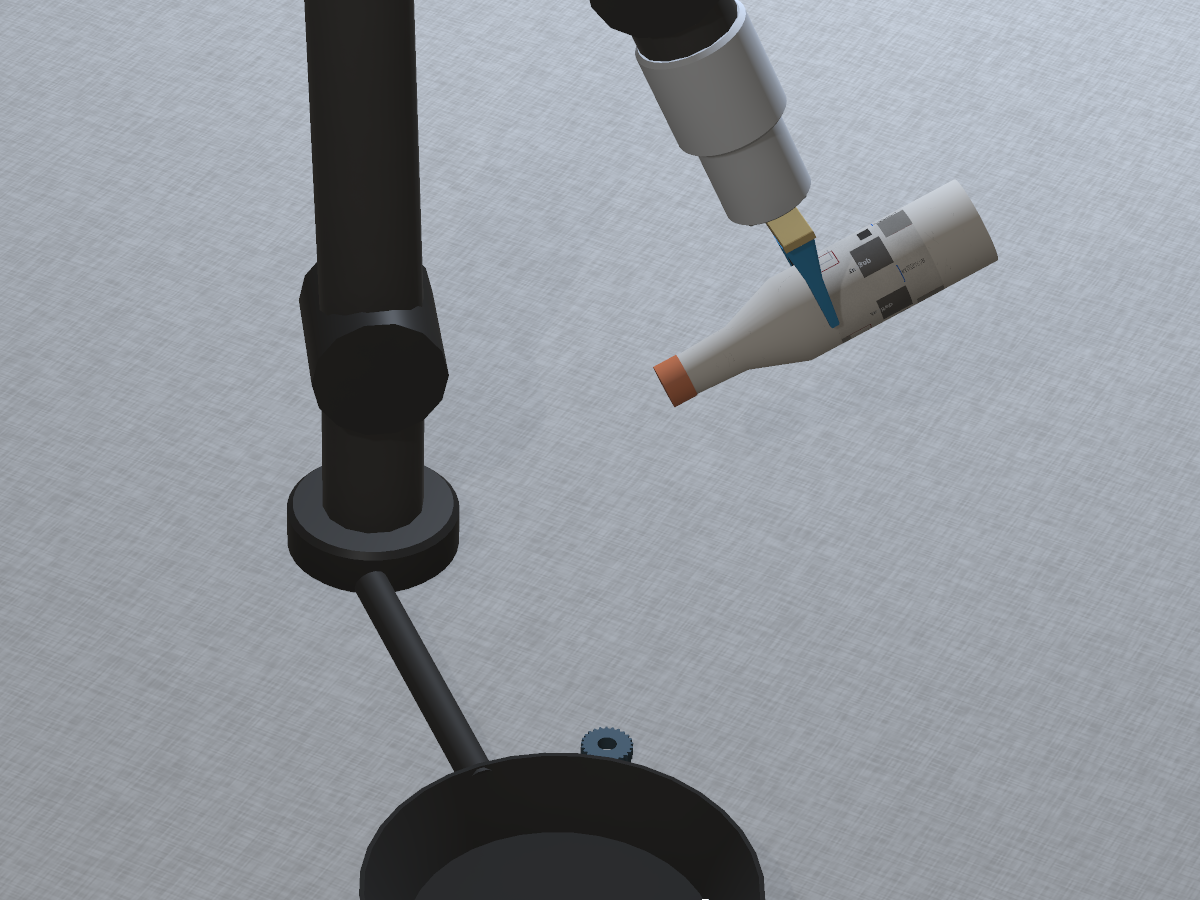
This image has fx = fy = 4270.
1. What distance is there between the bottle at [855, 289] and the gear at [608, 741]? Say it as you would aloud.
thirty-four centimetres
2. Measure how far the surface at [441, 882] and the surface at [857, 205] are from each other. Say it as you would aloud.
eighty-one centimetres
3. Judging from the image, how far is the surface at [355, 519] from the surface at [600, 775]? Say it as you would aloud.
twenty-nine centimetres
4. Next, the distance between the surface at [35, 635] and the surface at [376, 103]. Say it as you would aloud.
forty-three centimetres
5. Compute the depth of the bottle at [855, 289] in camera coordinates. Say it as you would aloud.
two hundred seventy-six centimetres
